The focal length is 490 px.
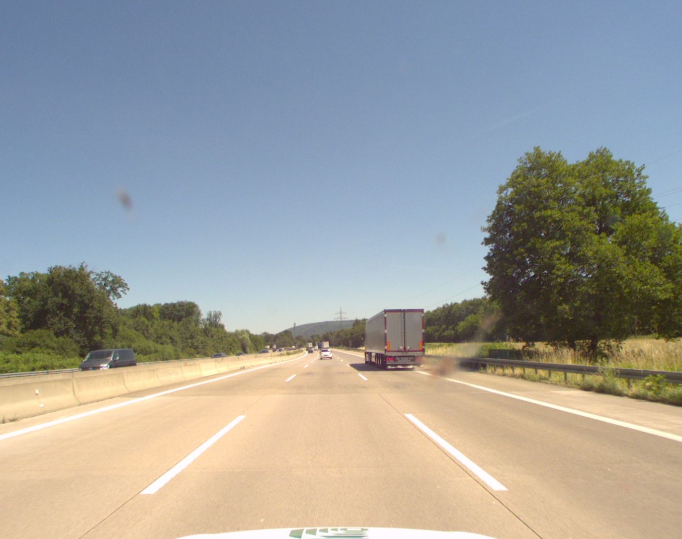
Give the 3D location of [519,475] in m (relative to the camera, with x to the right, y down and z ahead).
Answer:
(2.05, 2.34, 5.41)

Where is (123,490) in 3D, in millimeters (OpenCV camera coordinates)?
(-2391, 2390, 4977)

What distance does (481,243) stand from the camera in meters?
33.3

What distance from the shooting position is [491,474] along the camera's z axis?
5529 millimetres

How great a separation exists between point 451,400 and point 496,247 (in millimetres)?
20532

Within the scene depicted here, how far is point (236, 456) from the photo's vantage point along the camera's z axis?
6.61 m

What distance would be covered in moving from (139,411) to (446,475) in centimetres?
896

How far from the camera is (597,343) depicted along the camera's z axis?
3000cm

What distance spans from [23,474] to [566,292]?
34.5m

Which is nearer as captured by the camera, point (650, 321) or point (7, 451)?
point (7, 451)

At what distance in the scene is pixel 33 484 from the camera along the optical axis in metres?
5.17

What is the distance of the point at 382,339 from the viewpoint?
106ft

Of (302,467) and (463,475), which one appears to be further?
(302,467)

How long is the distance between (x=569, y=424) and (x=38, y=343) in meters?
71.3

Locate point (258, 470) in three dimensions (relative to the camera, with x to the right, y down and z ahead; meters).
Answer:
(-1.04, 2.48, 5.76)

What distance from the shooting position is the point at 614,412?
10.6 metres

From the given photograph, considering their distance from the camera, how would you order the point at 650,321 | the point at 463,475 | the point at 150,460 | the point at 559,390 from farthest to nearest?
the point at 650,321, the point at 559,390, the point at 150,460, the point at 463,475

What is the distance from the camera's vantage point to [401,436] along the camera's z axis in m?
7.98

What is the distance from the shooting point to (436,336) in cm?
3034

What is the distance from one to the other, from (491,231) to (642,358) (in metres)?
16.4

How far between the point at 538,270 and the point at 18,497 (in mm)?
28501

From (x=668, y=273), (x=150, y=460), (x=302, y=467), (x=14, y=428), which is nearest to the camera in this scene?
(x=302, y=467)

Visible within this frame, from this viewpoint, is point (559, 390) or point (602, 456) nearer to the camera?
point (602, 456)
